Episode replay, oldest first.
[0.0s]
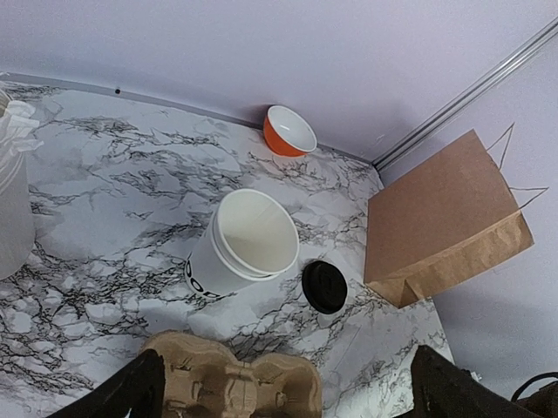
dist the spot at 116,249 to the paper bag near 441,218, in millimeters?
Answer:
501
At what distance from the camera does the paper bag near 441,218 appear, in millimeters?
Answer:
472
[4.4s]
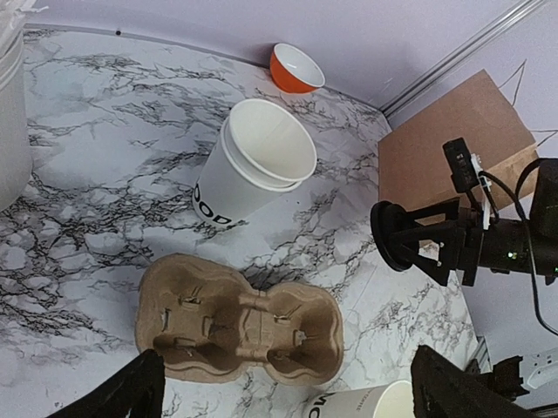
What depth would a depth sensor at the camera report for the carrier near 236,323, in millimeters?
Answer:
244
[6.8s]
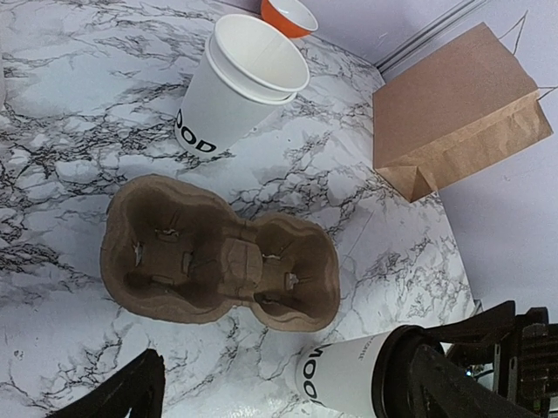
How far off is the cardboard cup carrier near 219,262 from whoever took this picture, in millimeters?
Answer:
218
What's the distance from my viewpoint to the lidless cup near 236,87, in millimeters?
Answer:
194
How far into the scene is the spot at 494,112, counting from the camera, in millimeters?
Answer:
336
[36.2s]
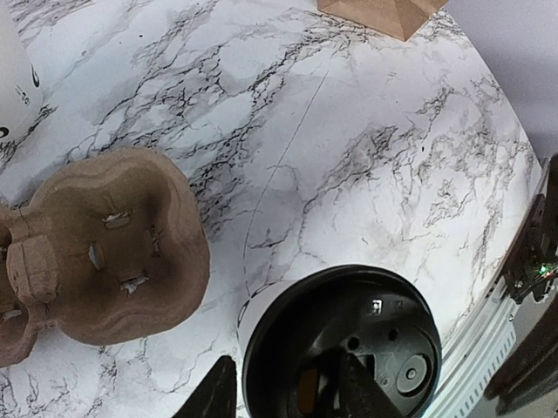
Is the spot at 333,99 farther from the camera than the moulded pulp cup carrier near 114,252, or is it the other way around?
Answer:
spot at 333,99
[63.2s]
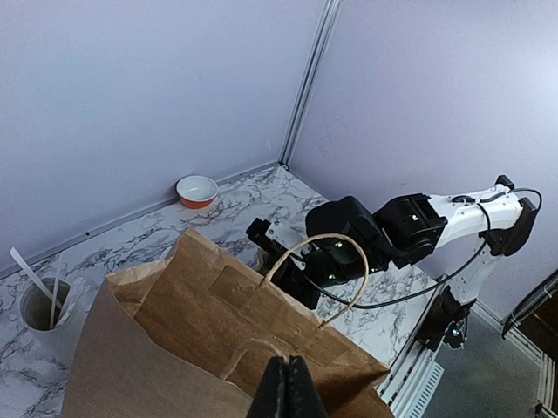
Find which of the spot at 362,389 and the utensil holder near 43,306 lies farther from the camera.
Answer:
utensil holder near 43,306
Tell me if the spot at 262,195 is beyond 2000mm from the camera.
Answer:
No.
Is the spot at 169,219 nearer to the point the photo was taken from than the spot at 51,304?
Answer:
No.
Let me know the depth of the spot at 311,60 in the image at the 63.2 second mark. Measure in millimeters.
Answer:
897
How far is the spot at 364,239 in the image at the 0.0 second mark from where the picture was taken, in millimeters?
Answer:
611
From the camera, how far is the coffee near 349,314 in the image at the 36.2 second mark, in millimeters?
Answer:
92
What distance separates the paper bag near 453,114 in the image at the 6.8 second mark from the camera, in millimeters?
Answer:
398
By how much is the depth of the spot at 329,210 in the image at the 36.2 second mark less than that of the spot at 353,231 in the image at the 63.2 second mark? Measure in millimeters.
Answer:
103
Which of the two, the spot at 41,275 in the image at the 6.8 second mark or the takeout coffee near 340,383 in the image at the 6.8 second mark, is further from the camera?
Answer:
takeout coffee near 340,383 in the image at the 6.8 second mark
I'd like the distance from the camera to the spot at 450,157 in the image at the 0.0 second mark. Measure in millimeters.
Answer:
527
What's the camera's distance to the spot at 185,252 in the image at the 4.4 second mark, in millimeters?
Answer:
286
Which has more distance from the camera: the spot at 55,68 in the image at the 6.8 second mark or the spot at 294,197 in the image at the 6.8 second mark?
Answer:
spot at 294,197 in the image at the 6.8 second mark
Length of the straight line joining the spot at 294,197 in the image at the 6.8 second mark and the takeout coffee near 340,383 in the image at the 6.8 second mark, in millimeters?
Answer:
213
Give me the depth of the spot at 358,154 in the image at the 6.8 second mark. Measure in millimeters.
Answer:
479
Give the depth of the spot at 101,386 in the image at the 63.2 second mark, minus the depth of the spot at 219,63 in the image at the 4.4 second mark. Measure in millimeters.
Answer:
-291
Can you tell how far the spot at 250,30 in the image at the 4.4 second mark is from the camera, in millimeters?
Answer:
467
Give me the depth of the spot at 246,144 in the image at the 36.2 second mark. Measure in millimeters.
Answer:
218
